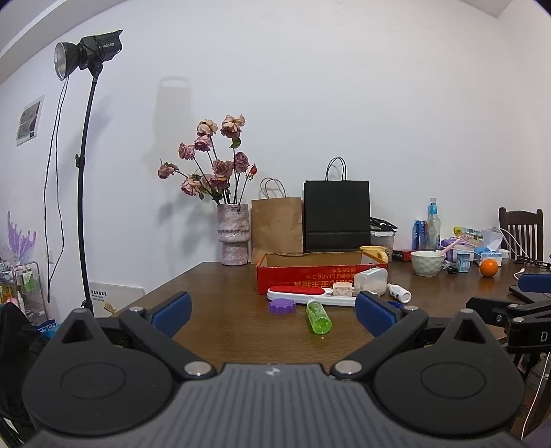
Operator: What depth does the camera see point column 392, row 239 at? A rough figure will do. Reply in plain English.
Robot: Looks like 954 mm.
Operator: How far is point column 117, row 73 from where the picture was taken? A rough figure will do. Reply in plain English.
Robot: I'd say 1099 mm.
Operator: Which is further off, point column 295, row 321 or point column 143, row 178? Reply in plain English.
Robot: That's point column 143, row 178.
